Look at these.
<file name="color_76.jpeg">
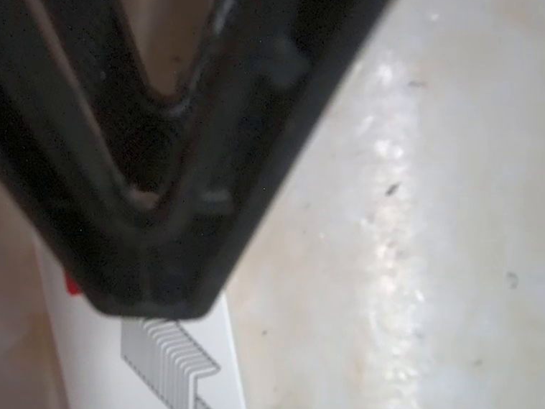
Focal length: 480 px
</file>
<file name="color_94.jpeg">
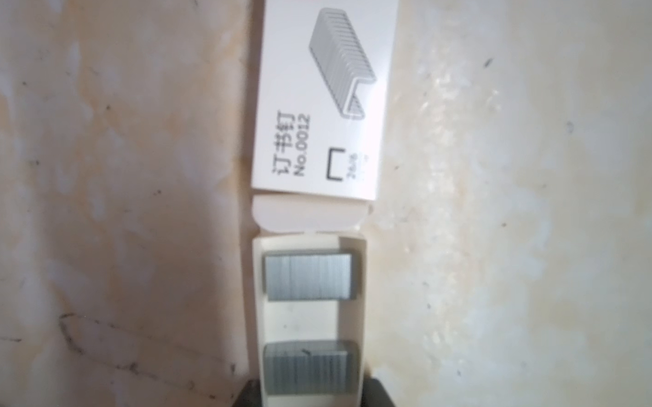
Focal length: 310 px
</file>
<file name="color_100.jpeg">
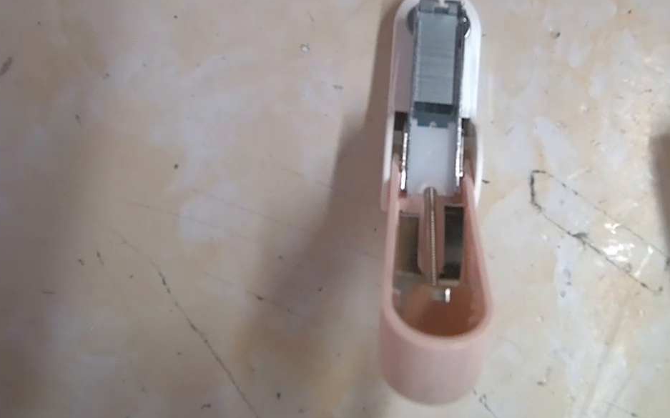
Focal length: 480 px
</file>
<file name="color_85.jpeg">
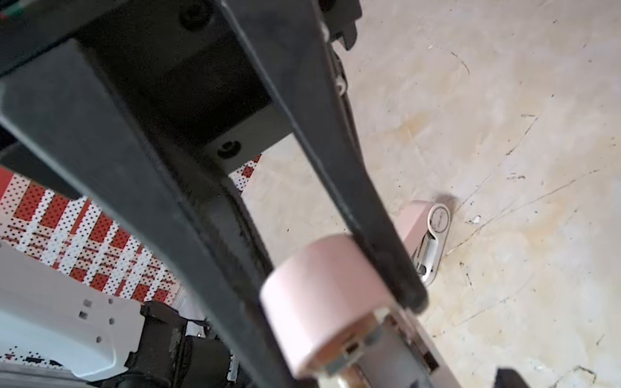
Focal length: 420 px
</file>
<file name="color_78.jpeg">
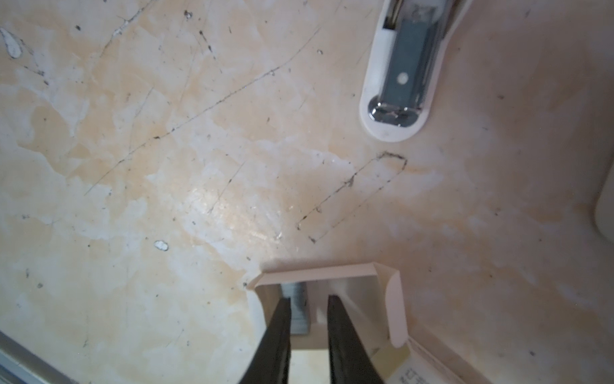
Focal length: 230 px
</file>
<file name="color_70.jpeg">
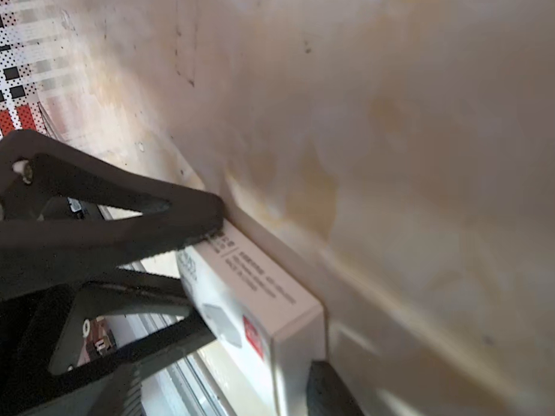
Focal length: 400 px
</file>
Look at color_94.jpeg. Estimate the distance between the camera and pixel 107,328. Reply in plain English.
Pixel 107,328 appears at a camera distance of 92 mm.
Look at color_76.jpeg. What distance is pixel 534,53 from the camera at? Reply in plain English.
The range from the camera to pixel 534,53 is 109 mm.
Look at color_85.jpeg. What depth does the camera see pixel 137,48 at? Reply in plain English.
Measured from the camera, pixel 137,48 is 99 mm away.
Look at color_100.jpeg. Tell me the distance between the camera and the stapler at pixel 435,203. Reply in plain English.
Along the camera's viewing axis, the stapler at pixel 435,203 is 131 mm out.
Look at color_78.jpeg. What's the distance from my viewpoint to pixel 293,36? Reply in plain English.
The depth of pixel 293,36 is 98 mm.
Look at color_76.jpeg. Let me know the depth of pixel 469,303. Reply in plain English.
The z-distance from the camera to pixel 469,303 is 104 mm.
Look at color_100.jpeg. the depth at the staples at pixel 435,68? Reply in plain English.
Relative to the camera, the staples at pixel 435,68 sit at a depth of 140 mm.
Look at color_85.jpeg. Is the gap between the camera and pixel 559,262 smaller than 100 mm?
nope
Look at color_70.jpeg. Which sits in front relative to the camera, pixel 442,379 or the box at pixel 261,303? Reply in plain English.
Measured from the camera, the closer of pixel 442,379 and the box at pixel 261,303 is pixel 442,379.
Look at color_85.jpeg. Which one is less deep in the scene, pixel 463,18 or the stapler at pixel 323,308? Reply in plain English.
Of the two, pixel 463,18 and the stapler at pixel 323,308, the one nearest the camera is the stapler at pixel 323,308.
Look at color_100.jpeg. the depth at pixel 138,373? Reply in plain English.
The distance between the lens and pixel 138,373 is 165 mm.
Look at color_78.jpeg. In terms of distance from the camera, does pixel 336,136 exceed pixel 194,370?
nope
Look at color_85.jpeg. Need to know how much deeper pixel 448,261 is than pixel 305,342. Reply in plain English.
Along the optical axis, pixel 448,261 is offset behind pixel 305,342 by 260 mm.
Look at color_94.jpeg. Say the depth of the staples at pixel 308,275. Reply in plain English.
The camera is separated from the staples at pixel 308,275 by 81 mm.
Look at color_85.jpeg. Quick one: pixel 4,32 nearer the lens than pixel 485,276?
yep
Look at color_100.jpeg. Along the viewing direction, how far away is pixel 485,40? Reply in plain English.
The distance between the lens and pixel 485,40 is 150 mm.
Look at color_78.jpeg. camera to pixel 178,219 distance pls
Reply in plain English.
From the lens, pixel 178,219 is about 118 mm away.
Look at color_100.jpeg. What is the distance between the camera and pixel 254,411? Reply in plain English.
In camera coordinates, pixel 254,411 has a depth of 161 mm.
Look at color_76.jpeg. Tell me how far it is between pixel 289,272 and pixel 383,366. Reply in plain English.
From pixel 289,272 to pixel 383,366 it is 26 mm.
